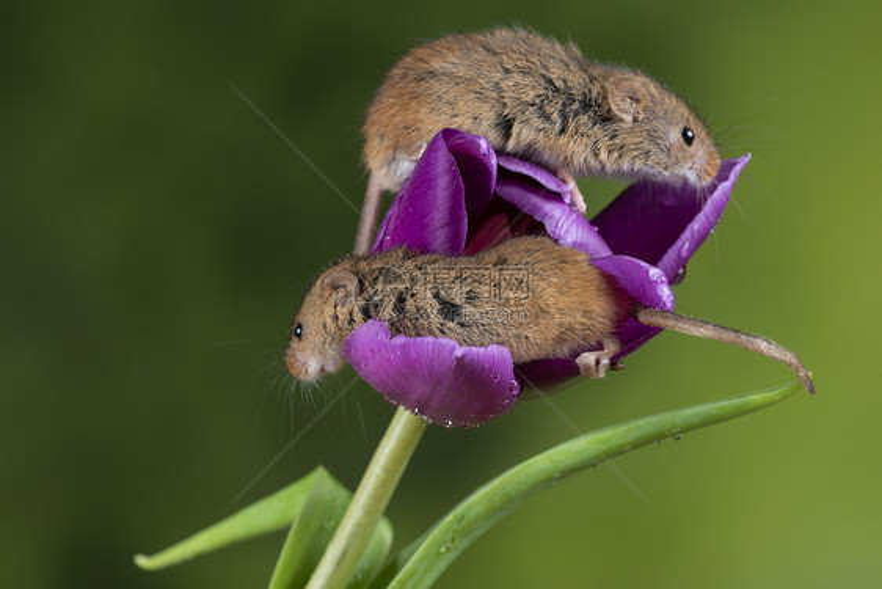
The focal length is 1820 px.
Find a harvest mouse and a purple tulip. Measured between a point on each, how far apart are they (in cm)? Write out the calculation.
Harvest mouse: at (488, 308), depth ≈ 28.1 cm
Purple tulip: at (504, 211), depth ≈ 32.8 cm
Offset in the image plane ≈ 1.8 cm
Depth offset = 32.8 − 28.1 = 4.7 cm
Distance = √(offset in the image plane² + depth offset²) = √(1.8² + 4.7²) = 5.0 cm
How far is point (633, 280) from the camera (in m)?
0.290
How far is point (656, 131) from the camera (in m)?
0.353
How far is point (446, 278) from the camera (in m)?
0.287
